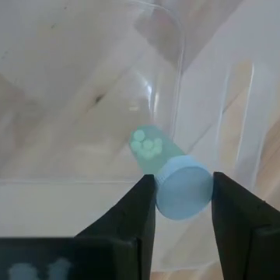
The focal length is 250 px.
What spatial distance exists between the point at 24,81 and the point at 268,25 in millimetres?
174

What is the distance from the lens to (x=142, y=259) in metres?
0.070

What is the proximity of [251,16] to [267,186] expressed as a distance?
0.457 ft

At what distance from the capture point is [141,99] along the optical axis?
17.4 cm

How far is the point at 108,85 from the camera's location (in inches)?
6.58

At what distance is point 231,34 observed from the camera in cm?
17.7

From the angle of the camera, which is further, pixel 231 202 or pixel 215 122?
pixel 215 122

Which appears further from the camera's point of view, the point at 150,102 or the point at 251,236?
the point at 150,102

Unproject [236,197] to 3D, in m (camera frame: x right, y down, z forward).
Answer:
(0.031, 0.018, 0.079)

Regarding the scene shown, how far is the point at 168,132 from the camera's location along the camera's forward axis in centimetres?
18.4

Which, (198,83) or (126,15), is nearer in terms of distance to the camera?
(126,15)

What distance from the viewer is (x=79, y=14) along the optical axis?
0.153 metres

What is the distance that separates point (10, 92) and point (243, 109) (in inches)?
6.46

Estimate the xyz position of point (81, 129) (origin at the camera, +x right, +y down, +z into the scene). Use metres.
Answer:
(-0.039, -0.007, 0.170)

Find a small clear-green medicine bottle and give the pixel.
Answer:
(151,149)

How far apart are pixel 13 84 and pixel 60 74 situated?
0.092 feet

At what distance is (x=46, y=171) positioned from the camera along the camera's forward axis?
172mm

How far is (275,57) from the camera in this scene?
189 mm
